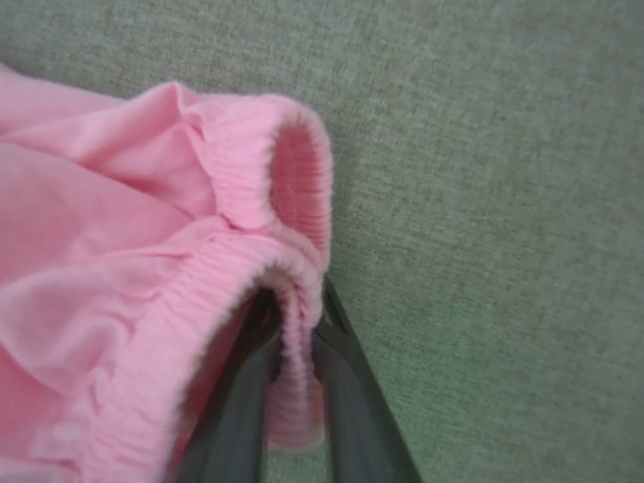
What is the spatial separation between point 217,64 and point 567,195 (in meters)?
0.105

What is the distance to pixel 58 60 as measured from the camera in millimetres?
89

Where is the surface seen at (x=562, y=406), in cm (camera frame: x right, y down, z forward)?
(7.2, 4.9, 10.2)

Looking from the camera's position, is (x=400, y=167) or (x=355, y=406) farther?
(x=400, y=167)

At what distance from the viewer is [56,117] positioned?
0.273ft

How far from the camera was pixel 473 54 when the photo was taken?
94 mm

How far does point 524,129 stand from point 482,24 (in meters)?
0.031

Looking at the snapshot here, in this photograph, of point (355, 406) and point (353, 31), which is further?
point (353, 31)

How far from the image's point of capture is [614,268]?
99mm

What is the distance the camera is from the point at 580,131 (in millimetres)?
96

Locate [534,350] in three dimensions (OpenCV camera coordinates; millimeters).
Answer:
(62, 32, 100)

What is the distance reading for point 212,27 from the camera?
3.54 inches

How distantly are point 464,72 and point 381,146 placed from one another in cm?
3.1

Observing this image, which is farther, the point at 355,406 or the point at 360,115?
the point at 360,115

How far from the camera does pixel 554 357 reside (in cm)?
10.0

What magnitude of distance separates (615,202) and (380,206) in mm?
67

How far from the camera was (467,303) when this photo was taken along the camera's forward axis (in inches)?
3.85

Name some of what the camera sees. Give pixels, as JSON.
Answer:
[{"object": "gathered waistband", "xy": [298, 174]}]
